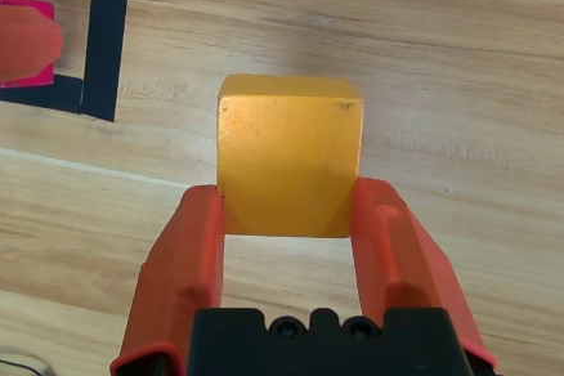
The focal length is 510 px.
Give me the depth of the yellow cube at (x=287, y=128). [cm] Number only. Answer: 14.1
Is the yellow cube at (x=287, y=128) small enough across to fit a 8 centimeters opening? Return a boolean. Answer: True
